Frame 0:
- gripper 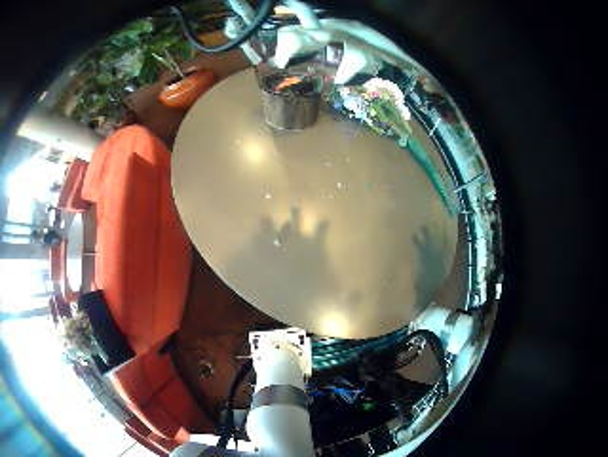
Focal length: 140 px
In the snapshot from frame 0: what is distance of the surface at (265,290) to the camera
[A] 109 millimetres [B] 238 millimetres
B
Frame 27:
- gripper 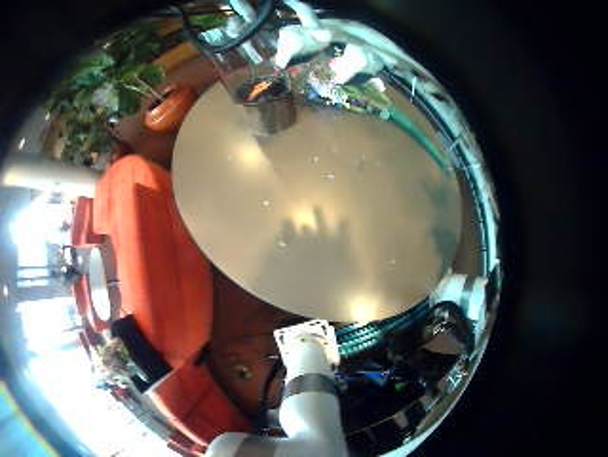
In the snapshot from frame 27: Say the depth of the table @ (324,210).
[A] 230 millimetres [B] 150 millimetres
A
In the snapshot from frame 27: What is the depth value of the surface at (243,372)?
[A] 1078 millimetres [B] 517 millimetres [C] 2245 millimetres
A
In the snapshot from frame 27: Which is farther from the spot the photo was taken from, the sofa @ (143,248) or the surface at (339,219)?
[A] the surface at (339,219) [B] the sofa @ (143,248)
B
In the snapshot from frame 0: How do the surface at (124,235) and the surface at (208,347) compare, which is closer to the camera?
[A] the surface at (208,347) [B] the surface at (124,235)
B
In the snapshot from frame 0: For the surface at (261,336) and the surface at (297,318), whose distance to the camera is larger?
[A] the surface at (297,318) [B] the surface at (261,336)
B
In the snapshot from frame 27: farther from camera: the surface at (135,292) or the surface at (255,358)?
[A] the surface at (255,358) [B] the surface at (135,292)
A
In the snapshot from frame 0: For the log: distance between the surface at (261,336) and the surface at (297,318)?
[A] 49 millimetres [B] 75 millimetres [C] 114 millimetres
C
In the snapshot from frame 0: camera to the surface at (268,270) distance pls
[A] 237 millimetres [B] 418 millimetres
A
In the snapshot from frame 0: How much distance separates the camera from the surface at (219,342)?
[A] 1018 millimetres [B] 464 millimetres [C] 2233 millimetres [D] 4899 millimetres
A
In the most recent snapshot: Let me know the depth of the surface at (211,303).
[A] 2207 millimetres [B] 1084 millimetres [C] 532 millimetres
B
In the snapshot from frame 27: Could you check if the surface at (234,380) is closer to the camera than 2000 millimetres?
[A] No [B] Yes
B
